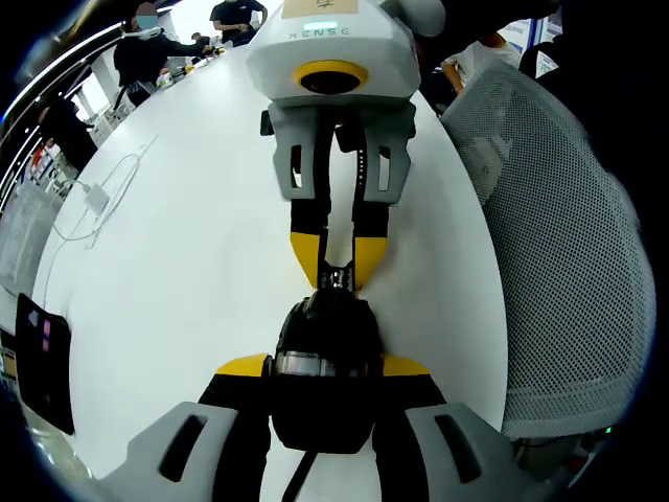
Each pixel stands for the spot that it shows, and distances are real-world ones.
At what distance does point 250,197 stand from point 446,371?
10.01 inches

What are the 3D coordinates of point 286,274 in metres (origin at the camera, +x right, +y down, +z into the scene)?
(-0.037, 0.017, 0.185)

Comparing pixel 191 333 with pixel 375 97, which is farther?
pixel 191 333

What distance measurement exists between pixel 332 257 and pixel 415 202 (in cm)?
10.5

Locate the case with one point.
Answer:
(324, 346)

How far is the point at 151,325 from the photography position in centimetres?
16.4

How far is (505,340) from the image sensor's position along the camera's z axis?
14.7cm

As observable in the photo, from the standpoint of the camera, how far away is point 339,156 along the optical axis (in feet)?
0.807

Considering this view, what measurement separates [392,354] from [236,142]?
330 millimetres

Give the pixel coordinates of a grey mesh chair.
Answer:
[554, 263]

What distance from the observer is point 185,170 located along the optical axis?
0.860 ft

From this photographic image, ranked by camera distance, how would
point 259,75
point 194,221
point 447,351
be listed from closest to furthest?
1. point 259,75
2. point 447,351
3. point 194,221

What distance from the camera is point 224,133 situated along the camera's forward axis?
0.297 metres

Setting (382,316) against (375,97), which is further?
(382,316)

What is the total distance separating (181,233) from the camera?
0.690ft

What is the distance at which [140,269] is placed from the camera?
0.193 m

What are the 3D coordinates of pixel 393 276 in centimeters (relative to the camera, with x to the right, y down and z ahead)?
(5.3, 1.8, 18.0)

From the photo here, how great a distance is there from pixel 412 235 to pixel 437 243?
26 millimetres

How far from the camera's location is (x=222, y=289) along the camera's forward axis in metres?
0.181
